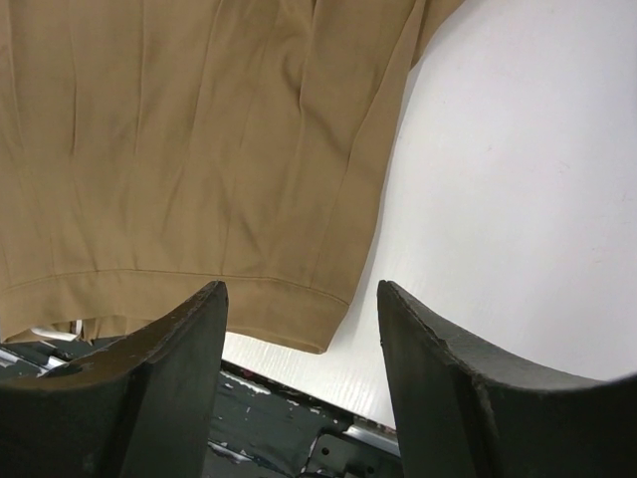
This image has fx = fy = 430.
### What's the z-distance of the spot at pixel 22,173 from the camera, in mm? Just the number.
362

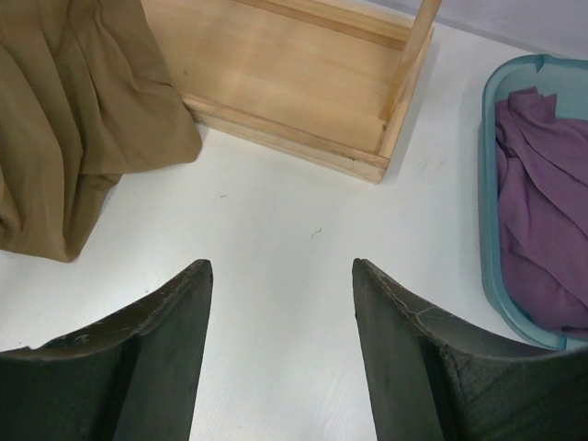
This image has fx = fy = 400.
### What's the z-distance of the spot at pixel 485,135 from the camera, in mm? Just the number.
481

